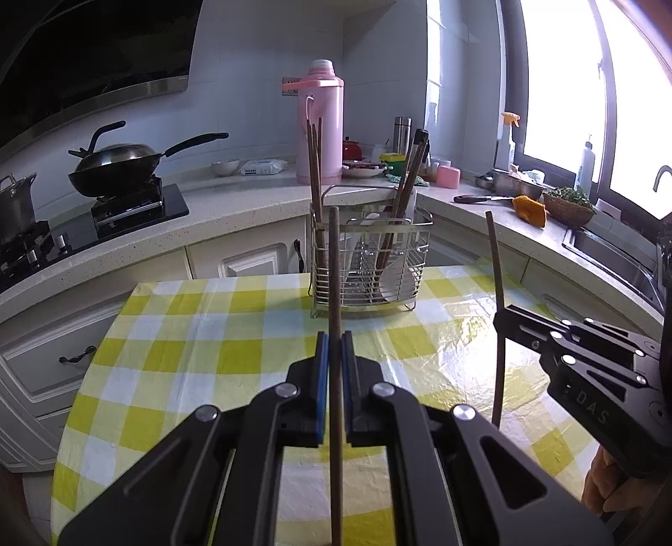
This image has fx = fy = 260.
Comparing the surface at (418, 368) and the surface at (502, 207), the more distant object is the surface at (502, 207).
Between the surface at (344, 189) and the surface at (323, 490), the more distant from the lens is the surface at (344, 189).
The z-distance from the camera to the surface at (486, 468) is 1.7 in.
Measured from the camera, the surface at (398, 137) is 32.7 in away.
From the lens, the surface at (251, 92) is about 32.7 in away.
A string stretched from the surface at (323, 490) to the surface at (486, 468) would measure 7.7 in.
